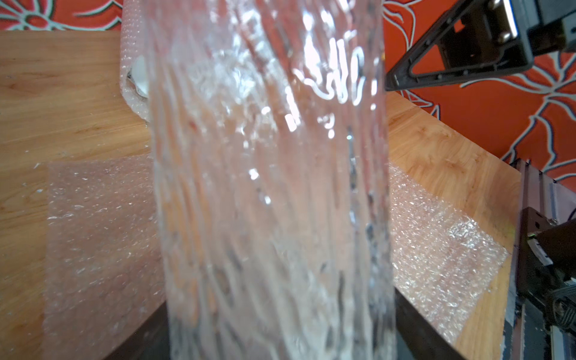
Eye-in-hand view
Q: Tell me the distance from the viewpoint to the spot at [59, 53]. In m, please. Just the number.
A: 0.308
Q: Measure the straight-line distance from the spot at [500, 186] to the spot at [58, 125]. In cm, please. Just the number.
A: 68.3
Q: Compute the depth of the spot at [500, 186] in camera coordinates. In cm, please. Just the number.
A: 38.1
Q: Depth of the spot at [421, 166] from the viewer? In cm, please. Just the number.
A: 35.6
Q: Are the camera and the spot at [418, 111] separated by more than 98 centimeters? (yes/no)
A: No.
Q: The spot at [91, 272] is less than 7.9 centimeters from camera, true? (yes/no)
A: No.
